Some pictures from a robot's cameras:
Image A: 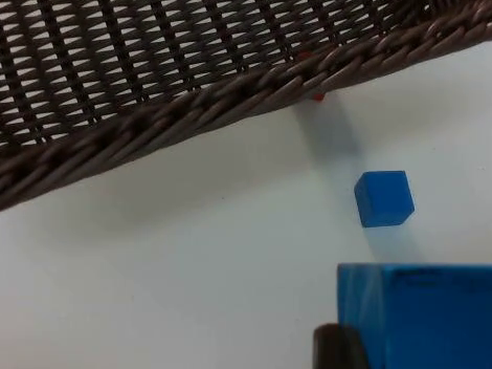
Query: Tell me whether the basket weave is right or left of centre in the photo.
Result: Right.
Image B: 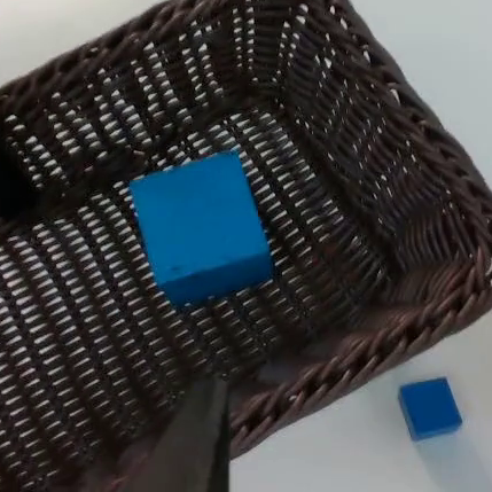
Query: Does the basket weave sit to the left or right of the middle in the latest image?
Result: Left.
